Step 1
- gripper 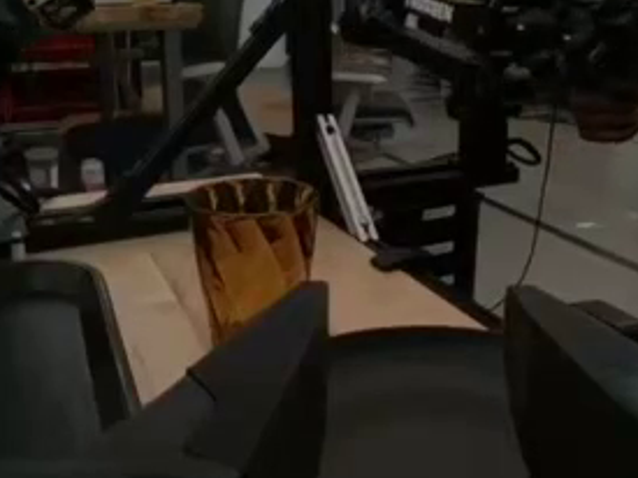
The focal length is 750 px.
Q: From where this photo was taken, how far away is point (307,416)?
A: about 8.7 cm
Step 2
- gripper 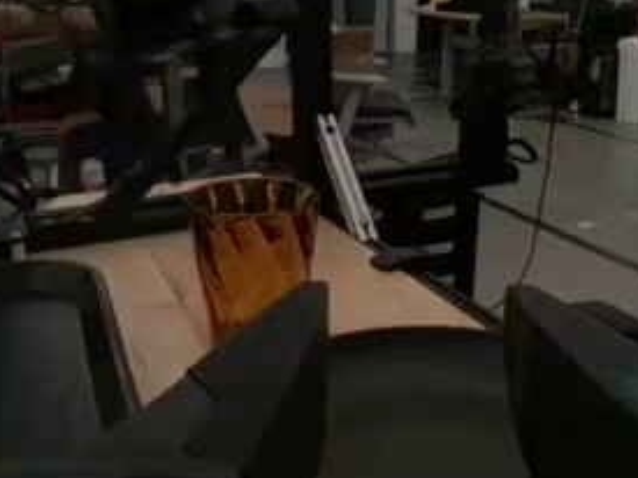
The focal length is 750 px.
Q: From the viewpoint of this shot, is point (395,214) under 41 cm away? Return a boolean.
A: false
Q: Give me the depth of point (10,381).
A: about 51.1 cm
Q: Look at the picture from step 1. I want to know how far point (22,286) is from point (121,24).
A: about 167.5 cm
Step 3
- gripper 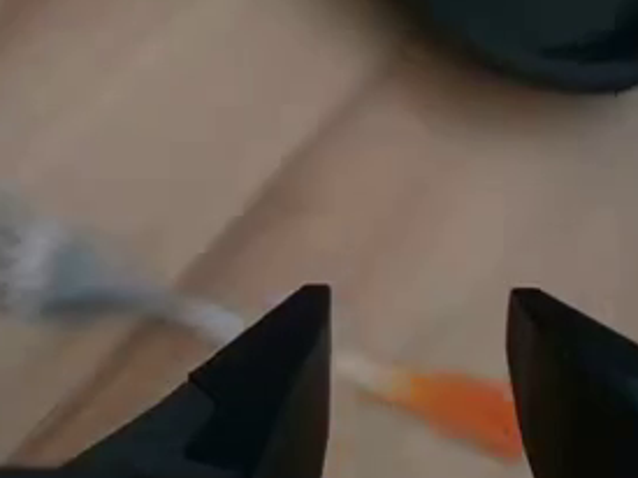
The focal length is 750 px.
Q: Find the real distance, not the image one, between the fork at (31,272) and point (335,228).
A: about 8.1 cm
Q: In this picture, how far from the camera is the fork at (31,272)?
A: about 18.7 cm
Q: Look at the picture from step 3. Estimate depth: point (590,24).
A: about 25.9 cm
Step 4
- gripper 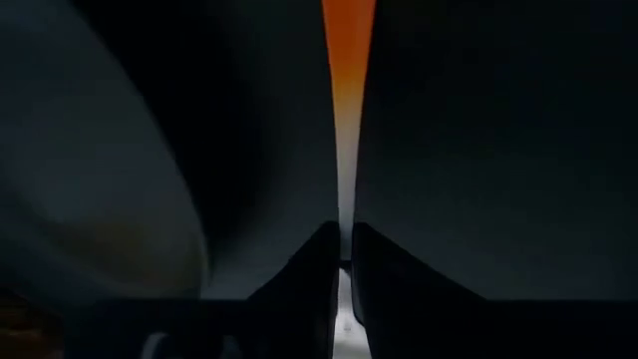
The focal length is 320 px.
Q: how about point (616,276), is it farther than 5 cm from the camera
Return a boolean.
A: true
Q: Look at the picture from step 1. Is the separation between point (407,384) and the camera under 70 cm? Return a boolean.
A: true
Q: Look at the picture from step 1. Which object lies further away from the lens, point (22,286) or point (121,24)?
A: point (121,24)
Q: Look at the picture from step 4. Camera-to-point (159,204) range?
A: about 16.5 cm
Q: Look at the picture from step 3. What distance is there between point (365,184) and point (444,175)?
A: about 2.7 cm
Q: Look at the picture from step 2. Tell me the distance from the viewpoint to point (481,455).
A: about 40.5 cm
